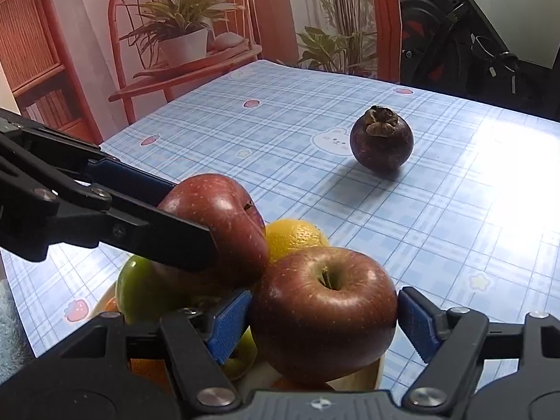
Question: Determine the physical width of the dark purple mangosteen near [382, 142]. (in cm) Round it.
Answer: around 6 centimetres

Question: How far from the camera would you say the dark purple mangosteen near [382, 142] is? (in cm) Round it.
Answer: around 31 centimetres

